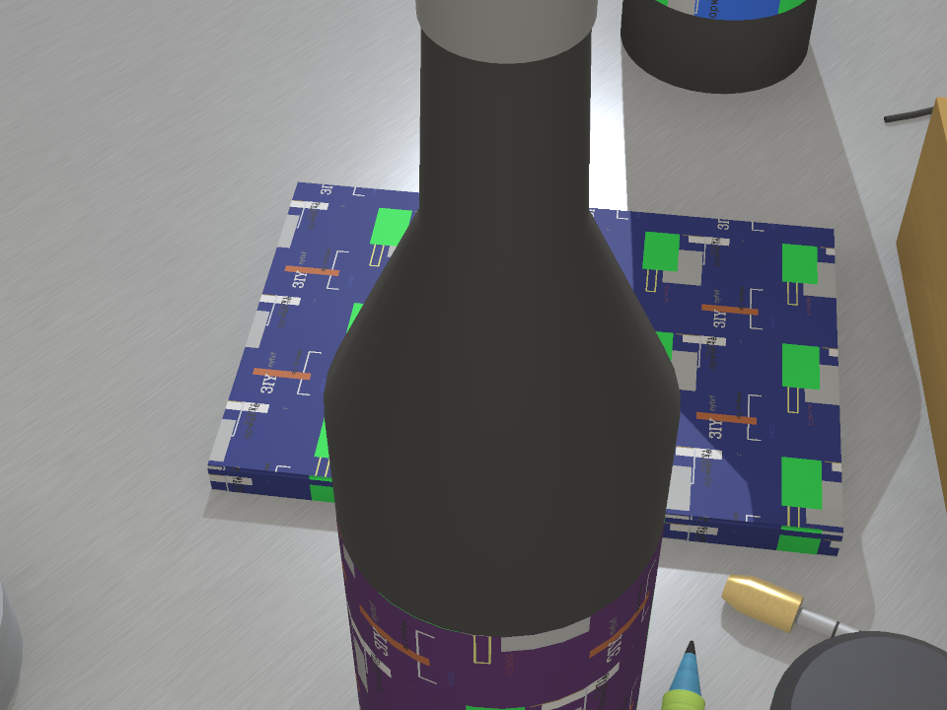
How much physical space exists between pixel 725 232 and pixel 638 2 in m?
0.133

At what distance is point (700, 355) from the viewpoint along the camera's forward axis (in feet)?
1.850

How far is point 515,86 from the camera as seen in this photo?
24.6 cm

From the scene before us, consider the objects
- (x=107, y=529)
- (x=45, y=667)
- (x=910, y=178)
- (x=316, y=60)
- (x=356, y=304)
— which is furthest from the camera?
(x=316, y=60)

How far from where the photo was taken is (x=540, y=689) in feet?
1.132

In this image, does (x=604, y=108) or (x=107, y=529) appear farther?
(x=604, y=108)

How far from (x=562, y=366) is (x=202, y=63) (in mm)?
462

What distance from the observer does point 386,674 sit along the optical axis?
0.360 meters

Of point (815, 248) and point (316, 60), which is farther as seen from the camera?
point (316, 60)

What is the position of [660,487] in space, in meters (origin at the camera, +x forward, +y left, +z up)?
(0.319, -0.039, -0.028)

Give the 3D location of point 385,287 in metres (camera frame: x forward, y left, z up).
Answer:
(0.298, 0.017, 0.013)

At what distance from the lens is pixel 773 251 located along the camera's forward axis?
0.600m

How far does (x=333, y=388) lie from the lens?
318 mm

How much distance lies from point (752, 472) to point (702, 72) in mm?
226

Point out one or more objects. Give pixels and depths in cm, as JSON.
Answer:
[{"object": "plug", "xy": [777, 606], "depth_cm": 49.3}]

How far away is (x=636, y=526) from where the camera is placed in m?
0.317

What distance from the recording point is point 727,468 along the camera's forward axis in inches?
20.80
